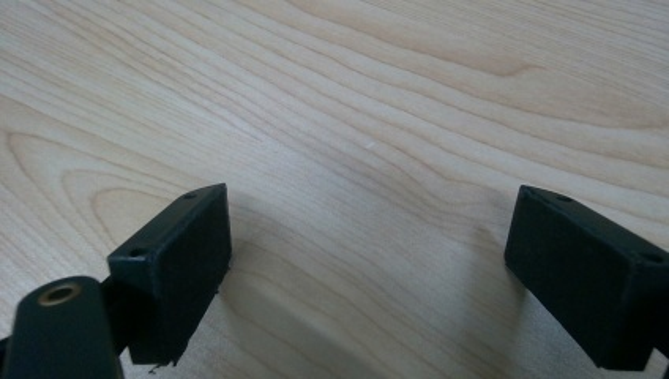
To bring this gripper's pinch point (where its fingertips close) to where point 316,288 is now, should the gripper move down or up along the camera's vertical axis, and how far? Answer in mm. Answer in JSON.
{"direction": "down", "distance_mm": 22}

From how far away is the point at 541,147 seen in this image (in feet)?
0.398

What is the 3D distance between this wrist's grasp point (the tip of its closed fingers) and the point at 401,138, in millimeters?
31

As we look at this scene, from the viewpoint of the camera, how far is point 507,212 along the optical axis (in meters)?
0.111

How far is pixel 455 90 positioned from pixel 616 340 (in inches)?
3.80

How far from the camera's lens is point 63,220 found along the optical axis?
0.355 feet

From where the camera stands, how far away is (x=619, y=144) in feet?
0.400

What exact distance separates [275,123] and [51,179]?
7.8 cm

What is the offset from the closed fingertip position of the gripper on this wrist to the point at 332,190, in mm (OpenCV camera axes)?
(-9, -6, 1)

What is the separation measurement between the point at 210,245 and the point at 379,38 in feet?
0.368

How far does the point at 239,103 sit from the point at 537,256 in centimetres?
10.9

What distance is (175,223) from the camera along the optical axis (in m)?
0.070

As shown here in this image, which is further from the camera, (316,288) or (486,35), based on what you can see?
(486,35)

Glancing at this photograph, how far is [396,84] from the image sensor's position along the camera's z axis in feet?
0.440

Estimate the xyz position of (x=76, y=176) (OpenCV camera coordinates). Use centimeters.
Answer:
(-8.7, -0.4, 11.6)

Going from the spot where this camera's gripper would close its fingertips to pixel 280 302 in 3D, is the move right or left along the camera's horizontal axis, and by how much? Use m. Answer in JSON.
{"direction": "left", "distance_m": 0.024}

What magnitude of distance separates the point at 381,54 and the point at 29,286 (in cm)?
14.3

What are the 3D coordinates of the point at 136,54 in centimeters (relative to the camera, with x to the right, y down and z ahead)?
(-8.2, -5.6, 14.2)

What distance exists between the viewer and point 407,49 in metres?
0.143

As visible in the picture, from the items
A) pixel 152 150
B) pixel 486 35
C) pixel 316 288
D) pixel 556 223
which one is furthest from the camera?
pixel 486 35

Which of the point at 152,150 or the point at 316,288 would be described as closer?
the point at 316,288

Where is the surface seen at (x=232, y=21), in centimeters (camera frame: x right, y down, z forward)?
(-4.5, -7.4, 15.1)

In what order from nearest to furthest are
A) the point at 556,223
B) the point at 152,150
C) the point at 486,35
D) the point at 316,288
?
the point at 556,223, the point at 316,288, the point at 152,150, the point at 486,35

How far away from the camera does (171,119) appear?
0.127m

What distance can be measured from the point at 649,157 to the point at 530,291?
0.077 meters

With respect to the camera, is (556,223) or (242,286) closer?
(556,223)

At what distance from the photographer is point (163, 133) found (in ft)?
0.406
